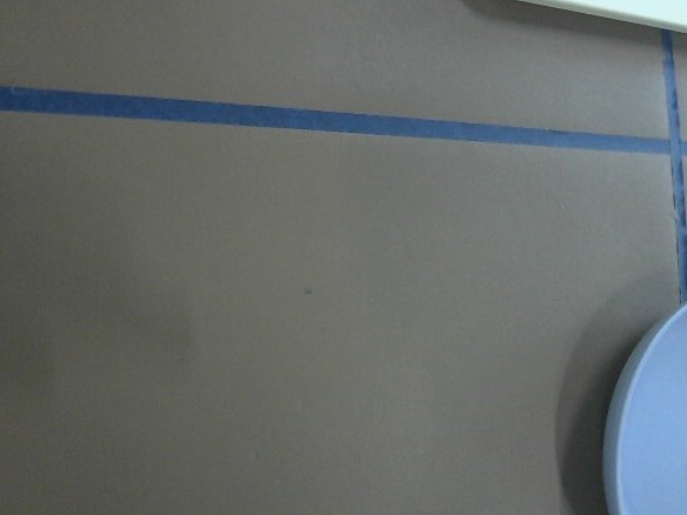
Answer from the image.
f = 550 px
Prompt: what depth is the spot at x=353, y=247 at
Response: ~27.0 cm

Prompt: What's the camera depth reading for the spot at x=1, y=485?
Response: ~21.2 cm

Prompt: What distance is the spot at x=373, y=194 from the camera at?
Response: ~27.5 cm

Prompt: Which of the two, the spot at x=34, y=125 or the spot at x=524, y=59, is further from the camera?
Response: the spot at x=524, y=59

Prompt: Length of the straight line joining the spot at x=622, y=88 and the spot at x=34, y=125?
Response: ~32.5 cm

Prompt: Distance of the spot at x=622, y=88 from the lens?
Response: ~34.0 cm

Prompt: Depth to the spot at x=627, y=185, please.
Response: ~33.7 cm

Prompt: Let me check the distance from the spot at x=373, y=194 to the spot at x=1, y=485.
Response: ~20.1 cm

